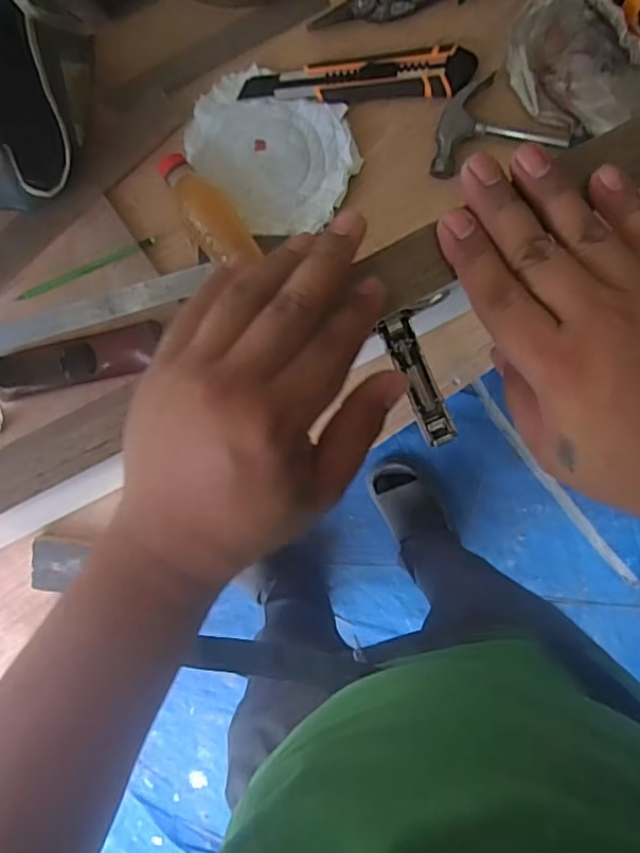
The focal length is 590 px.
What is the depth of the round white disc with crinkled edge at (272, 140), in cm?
60.9
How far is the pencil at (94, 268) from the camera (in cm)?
63.7
